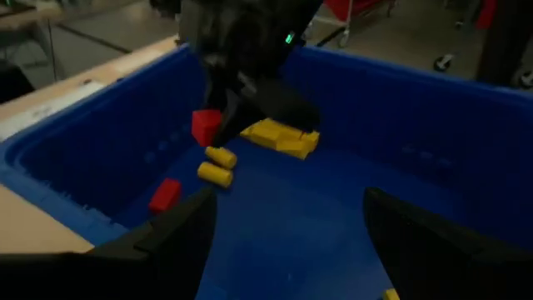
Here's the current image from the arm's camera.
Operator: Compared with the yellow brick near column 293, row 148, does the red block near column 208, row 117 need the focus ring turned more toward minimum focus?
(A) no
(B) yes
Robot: (B) yes
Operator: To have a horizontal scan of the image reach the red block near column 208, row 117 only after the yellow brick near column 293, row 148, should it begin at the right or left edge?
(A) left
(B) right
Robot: (B) right
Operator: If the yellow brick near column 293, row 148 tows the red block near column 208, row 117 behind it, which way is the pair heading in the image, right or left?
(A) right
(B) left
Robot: (A) right
